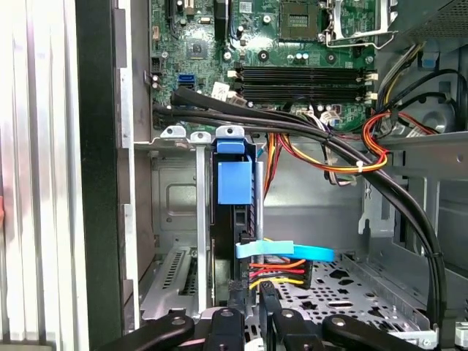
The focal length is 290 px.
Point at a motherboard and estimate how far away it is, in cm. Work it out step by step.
Location: (262, 47)
Edge pixels: (151, 50), (372, 69)
Apparent size = √((372 − 151)² + (69 − 50)²) = 222 px
True size ≈ 24.3 cm
Distance from the camera = focal length × true size / apparent size = 290 × 24.3 / 222 = 31.7 cm
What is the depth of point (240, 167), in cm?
17.8
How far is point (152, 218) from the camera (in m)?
0.329
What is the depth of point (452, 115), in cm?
33.9
